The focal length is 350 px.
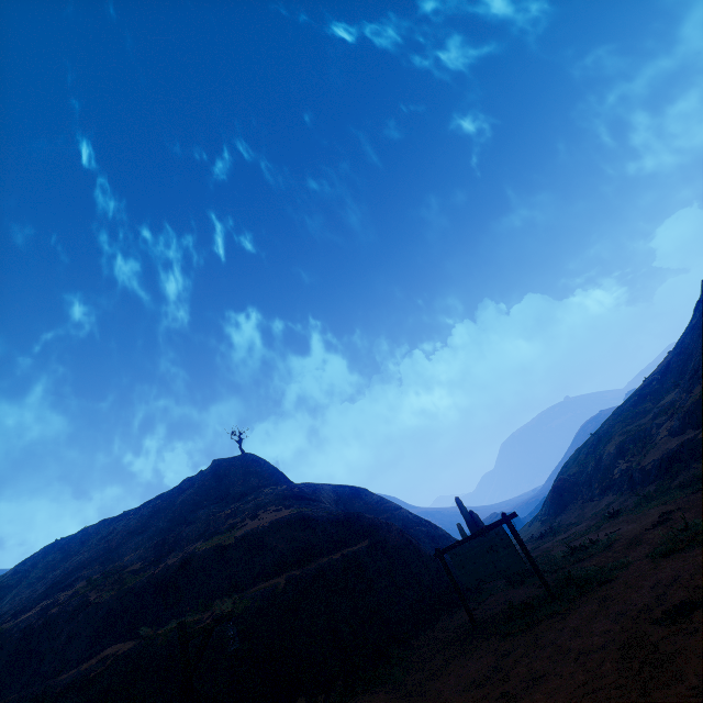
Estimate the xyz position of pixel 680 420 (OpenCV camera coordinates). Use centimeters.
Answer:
(2138, 446, 2284)

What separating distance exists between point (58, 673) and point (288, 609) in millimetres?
10909

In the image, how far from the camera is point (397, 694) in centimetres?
808

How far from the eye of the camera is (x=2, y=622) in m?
23.2

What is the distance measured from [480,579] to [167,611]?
1361 cm

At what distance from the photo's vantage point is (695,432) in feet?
64.8

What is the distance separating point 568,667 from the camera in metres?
5.39

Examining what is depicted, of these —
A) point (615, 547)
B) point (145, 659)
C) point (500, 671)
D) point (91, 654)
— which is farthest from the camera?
point (91, 654)

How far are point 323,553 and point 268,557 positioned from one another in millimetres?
2530

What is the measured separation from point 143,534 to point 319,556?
80.5ft

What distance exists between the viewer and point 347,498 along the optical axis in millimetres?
36281

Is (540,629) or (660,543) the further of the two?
(660,543)

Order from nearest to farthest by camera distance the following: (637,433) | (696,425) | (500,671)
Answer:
(500,671) < (696,425) < (637,433)

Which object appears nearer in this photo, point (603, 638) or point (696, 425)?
point (603, 638)

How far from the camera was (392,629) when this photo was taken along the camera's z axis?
12.1 m

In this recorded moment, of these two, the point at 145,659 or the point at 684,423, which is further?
the point at 684,423

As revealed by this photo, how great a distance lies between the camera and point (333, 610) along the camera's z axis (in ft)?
39.6

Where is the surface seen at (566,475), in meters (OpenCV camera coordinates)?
(25.72, 14.80, 42.09)

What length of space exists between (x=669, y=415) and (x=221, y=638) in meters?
32.1

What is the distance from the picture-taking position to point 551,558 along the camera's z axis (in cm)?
1476

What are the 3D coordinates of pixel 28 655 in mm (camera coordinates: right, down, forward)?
(-15358, 14419, 16688)

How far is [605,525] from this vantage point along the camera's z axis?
58.4 feet

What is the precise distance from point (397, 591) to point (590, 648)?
10166 millimetres
